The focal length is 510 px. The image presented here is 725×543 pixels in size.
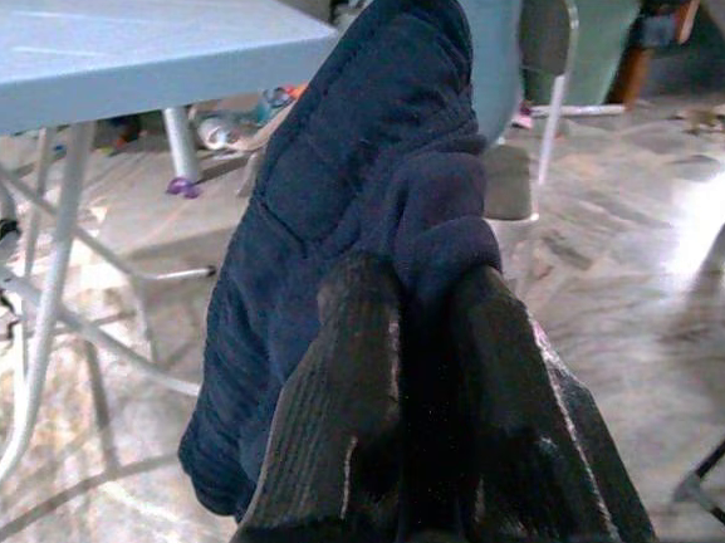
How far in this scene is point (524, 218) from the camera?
83.6 cm

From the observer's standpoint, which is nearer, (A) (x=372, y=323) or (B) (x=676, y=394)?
(A) (x=372, y=323)

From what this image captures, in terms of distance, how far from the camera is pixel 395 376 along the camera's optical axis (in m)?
0.06

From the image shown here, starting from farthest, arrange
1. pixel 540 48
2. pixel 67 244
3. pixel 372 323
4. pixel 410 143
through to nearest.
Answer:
pixel 540 48
pixel 67 244
pixel 410 143
pixel 372 323

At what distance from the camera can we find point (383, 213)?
10.0 centimetres

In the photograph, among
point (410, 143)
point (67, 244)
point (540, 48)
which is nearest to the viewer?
point (410, 143)

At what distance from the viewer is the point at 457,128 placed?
0.374ft

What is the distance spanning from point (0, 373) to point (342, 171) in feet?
4.03

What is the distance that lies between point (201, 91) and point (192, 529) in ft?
2.29

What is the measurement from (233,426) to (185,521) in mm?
821

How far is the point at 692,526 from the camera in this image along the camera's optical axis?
2.666 ft

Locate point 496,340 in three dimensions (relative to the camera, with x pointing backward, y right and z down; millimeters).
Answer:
(-66, 18, 9)

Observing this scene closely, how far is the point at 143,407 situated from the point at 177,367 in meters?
0.10

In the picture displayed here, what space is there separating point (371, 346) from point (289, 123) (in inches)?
2.84

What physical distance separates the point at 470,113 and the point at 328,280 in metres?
0.06

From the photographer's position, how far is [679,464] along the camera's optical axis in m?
0.90

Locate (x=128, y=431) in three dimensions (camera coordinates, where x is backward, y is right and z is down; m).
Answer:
(-0.960, -0.439, 0.302)

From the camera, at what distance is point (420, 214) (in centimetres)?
9.1

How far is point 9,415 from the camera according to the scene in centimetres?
98.4

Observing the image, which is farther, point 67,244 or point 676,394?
point 676,394

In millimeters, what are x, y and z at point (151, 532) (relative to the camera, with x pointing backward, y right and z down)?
(-823, -341, 422)

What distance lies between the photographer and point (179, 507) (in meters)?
0.85
